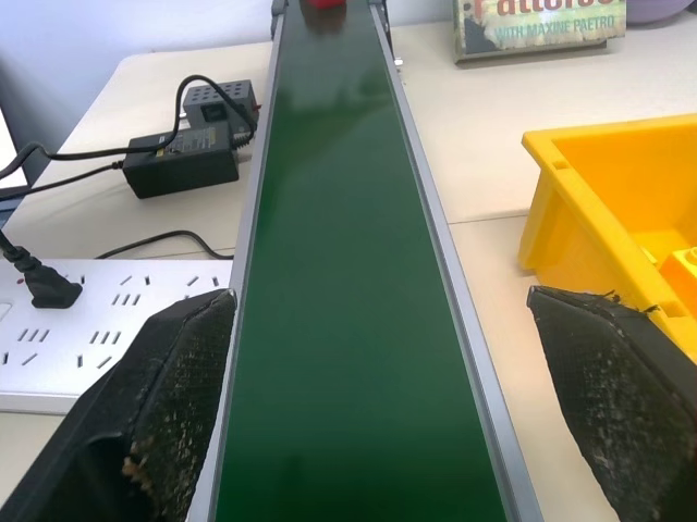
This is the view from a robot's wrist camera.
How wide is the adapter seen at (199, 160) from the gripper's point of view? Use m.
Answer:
I'd put it at 0.042 meters.
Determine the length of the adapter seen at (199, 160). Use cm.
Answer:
Maybe 8.7 centimeters.
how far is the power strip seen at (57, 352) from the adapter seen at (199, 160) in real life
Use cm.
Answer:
The distance is about 18.1 centimeters.
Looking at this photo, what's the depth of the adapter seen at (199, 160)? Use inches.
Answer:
The camera is 13.5 inches from the adapter seen at (199, 160).
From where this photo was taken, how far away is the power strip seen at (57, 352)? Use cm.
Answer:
Maybe 22.0 centimeters.
